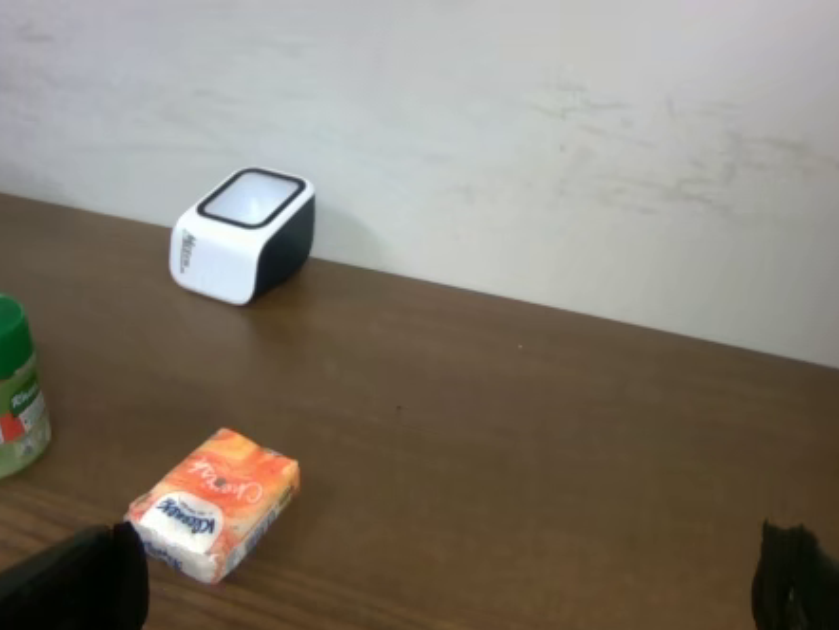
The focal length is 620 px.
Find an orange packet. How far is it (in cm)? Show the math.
Location: (204, 515)
Edge pixels: (159, 558), (268, 449)
Apparent size = √((268 − 159)² + (558 − 449)²) = 154 px
Actual size ≈ 7.5 cm
Depth = focal length × actual size ÷ apparent size = 620 × 7.5 ÷ 154 = 30.2 cm
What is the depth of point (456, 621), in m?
0.290
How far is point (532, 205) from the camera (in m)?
0.592
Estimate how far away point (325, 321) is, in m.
0.540
